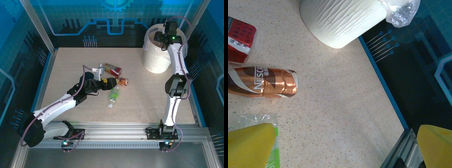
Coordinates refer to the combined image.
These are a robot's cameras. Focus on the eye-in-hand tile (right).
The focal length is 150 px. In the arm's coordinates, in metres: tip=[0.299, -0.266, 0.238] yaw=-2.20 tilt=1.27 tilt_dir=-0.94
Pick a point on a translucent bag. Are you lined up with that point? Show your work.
Translucent bag: pixel (399, 5)
Where the gripper would land if lowered straight down: (244, 165)
Gap right in the image ≈ 0.165 m
Gap up in the image ≈ 0.363 m
Image right, in the arm's axes = (cos(yaw), sin(yaw)) = (cos(-2.20), sin(-2.20)) = (-0.589, -0.808)
Image up, in the arm's axes = (-sin(yaw), cos(yaw)) = (0.808, -0.589)
Move = gap right × image right + gap up × image up = 0.165 × (-0.589, -0.808) + 0.363 × (0.808, -0.589) = (0.196, -0.347) m
Target = tip + move = (0.299, -0.266) + (0.196, -0.347) = (0.495, -0.613) m
Length of the move = √(0.196² + (-0.347)²) = 0.399 m
Lined up (within 0.02 m)? 0.399 ≥ 0.02, so no
